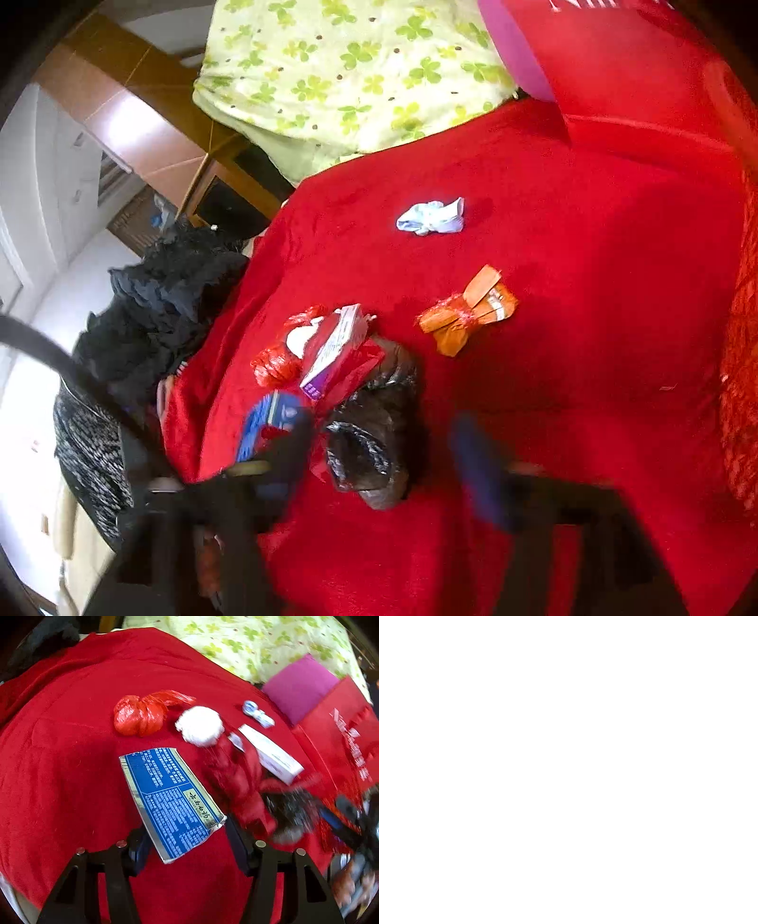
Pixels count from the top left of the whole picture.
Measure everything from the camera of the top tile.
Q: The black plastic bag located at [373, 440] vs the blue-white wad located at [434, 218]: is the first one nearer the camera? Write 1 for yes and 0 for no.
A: 1
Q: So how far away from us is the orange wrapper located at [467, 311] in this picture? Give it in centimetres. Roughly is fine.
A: The camera is 19 cm from the orange wrapper located at [467, 311].
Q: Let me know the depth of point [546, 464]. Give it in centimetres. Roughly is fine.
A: Roughly 13 cm.
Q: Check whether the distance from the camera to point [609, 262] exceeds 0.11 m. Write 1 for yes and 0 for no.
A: 1
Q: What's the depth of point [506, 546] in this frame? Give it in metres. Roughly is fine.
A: 0.11 m from the camera.
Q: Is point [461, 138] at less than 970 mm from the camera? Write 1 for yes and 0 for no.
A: 1
